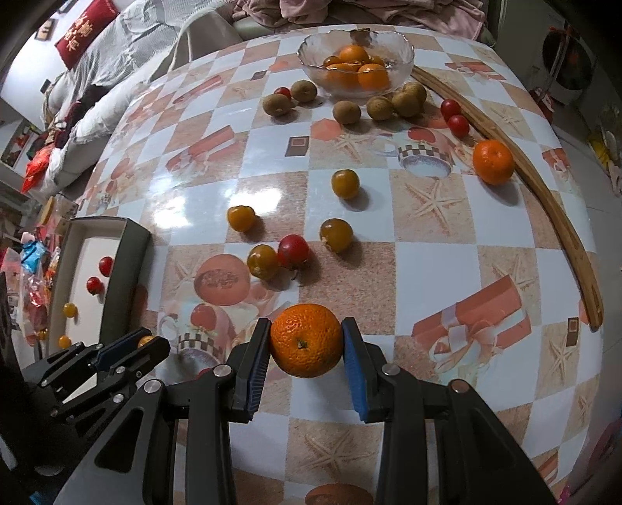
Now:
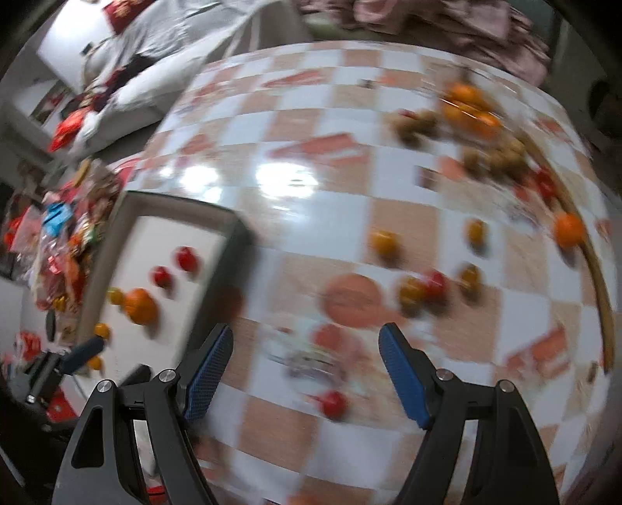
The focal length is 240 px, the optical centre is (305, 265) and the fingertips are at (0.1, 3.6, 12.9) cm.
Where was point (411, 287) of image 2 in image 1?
[259, 256]
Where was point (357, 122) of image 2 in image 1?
[238, 113]
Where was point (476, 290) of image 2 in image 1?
[353, 248]
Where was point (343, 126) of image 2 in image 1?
[225, 120]
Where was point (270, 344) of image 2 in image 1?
[164, 330]
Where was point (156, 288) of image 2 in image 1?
[92, 295]
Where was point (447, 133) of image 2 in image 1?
[327, 97]
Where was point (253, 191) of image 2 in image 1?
[153, 199]
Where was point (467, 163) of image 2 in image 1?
[342, 118]
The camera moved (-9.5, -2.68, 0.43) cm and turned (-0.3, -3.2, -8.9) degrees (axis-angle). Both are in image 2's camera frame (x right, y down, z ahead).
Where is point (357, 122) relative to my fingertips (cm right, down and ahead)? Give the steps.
In image 1: (238, 113)
Lens distortion: too large to triangulate
Estimated depth ≈ 23.0 cm
Right of the camera ≈ 5.9 cm
Down from the camera ≈ -16.0 cm
Offset = (right, down, depth) - fingertips = (5.9, -16.0, 23.0) - (0.1, 3.6, 12.9) = (5.8, -19.6, 10.1) cm
Between the fingers? no
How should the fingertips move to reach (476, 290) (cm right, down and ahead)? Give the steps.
In image 1: (353, 248)
Lens distortion: too large to triangulate
Estimated depth ≈ 14.7 cm
Right of the camera ≈ 13.0 cm
Down from the camera ≈ 1.9 cm
Offset = (right, down, depth) - fingertips = (13.0, 1.9, 14.7) - (0.1, 3.6, 12.9) = (12.9, -1.7, 1.8) cm
Between the fingers? no
